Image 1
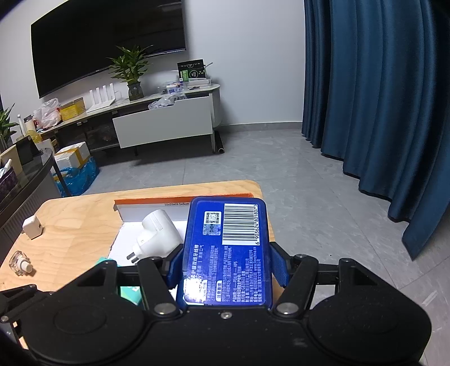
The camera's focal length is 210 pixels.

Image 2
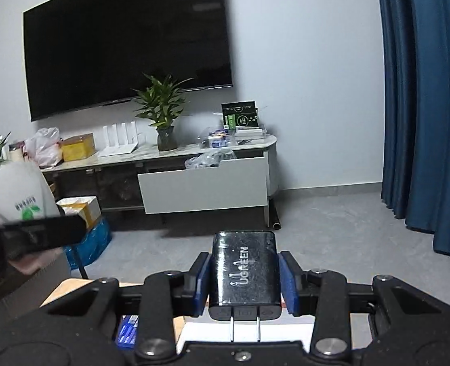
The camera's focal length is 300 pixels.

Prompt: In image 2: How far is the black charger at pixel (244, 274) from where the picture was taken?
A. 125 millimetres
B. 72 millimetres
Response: A. 125 millimetres

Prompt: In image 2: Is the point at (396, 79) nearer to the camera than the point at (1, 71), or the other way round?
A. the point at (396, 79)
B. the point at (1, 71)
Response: A. the point at (396, 79)

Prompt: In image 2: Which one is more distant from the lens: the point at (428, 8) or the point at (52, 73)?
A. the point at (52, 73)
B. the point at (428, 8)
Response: A. the point at (52, 73)

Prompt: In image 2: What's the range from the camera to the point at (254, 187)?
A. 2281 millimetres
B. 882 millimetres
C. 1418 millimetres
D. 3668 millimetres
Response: C. 1418 millimetres

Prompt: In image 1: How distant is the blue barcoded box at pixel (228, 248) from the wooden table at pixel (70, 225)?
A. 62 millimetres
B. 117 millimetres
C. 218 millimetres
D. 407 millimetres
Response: D. 407 millimetres

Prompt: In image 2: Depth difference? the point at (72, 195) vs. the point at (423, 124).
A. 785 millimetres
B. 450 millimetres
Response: B. 450 millimetres

